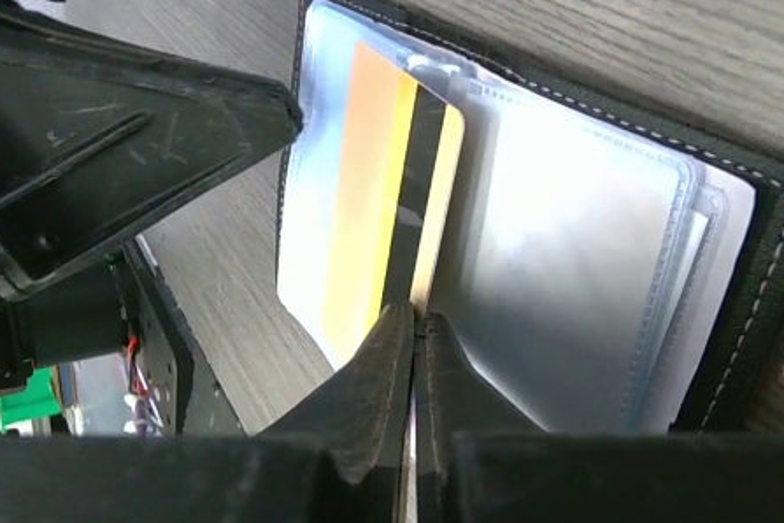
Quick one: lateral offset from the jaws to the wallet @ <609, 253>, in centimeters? 3.2 cm to the right, approximately.
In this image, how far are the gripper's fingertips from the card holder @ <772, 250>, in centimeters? About 7.8 cm from the card holder @ <772, 250>.
